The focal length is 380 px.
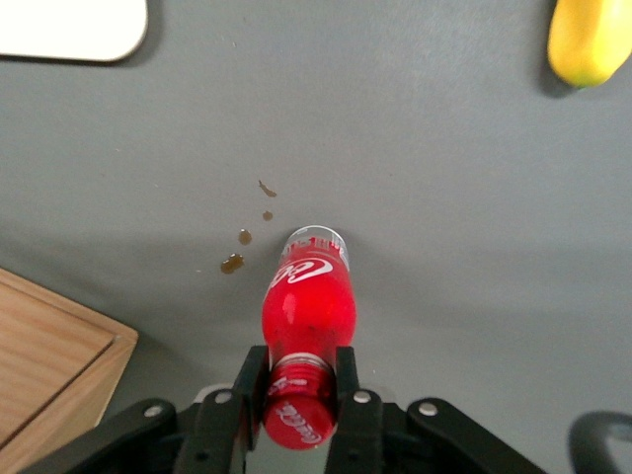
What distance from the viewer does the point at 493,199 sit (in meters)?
0.325

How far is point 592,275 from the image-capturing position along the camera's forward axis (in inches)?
13.61

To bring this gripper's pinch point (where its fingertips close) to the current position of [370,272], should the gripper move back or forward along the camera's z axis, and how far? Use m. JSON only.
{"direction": "forward", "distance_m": 0.185}

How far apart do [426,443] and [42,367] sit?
28.1 cm

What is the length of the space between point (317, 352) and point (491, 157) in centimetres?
24.4

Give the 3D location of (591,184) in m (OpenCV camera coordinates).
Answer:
(0.232, -0.046, 0.324)

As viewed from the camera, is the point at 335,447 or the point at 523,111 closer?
the point at 335,447

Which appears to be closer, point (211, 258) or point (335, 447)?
point (335, 447)

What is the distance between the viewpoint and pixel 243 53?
11.43 inches

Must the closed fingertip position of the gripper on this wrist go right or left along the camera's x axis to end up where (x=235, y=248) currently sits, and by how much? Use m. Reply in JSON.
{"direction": "left", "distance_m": 0.064}

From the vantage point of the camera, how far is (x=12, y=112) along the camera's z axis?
0.298 m

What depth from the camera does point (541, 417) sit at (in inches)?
15.21

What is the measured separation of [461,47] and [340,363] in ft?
0.886

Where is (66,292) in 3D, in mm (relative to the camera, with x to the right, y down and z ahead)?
(-228, 50, 338)

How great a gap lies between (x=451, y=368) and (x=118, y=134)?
364mm

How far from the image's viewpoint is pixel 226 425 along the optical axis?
101 mm

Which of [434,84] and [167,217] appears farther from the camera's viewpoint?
[167,217]

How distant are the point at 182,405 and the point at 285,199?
0.753 ft

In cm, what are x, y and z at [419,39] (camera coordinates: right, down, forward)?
(7.6, -15.3, 29.0)

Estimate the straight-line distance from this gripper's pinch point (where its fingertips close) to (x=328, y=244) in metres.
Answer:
0.129

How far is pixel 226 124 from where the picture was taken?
0.997 feet

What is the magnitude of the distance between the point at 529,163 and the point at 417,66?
0.410 ft

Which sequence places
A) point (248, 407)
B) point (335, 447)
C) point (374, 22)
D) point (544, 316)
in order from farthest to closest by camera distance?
point (544, 316) → point (374, 22) → point (248, 407) → point (335, 447)

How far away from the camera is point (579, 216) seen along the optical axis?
33.1cm

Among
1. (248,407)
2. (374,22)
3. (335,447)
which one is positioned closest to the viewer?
(335,447)

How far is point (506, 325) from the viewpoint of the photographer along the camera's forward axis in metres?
0.357

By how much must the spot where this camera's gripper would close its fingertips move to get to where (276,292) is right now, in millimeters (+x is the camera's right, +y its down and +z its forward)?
(-13, -25, 41)
